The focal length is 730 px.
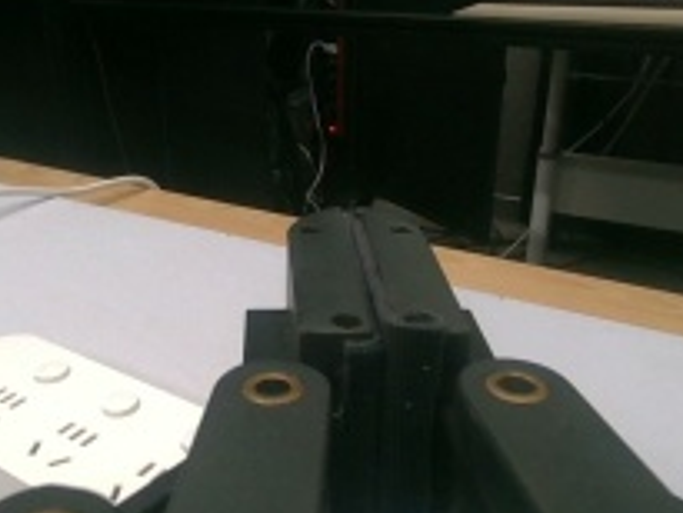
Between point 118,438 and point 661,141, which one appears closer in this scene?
point 118,438

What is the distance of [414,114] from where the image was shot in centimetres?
219.6

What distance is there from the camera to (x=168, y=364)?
371 mm

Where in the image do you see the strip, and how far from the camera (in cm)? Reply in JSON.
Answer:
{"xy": [38, 441], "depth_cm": 26.6}

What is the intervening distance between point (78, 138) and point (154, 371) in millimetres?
1194

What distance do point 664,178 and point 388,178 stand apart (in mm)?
821

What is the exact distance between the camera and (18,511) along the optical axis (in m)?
0.057

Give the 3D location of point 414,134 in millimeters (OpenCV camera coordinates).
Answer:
(215, -371, 2216)

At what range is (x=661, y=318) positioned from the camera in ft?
1.560

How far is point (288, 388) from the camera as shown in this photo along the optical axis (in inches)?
2.90

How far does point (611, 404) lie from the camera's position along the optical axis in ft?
1.172

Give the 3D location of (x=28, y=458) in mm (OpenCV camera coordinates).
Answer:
(-114, 73, 256)

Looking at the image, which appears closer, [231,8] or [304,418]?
[304,418]

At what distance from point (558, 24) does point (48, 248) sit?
3.019 ft

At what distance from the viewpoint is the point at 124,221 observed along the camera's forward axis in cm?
55.9

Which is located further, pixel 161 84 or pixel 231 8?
pixel 161 84

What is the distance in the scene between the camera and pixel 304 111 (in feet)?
7.300

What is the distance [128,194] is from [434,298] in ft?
2.001
